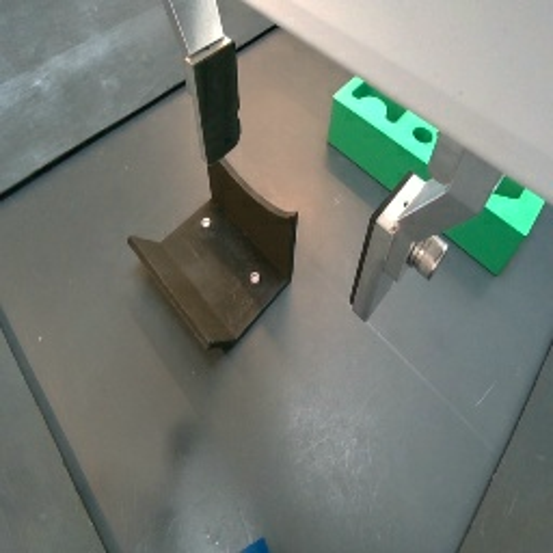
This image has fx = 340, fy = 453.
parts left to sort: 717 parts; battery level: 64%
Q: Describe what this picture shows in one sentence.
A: A robot gripper's two fingers hang over a dark grey surface holding a dark cradle-shaped part with two small screws, with a green block with cut-outs off to one side.
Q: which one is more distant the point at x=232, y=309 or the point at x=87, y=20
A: The point at x=87, y=20
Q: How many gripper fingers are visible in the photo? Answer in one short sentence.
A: There are two gripper fingers visible.
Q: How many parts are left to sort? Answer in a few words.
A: 717 parts
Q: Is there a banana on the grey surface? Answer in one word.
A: No
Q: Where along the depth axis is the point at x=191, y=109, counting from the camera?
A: 46.4 centimeters
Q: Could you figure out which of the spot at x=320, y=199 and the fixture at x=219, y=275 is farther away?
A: The spot at x=320, y=199
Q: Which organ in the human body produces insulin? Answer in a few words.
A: The pancreas
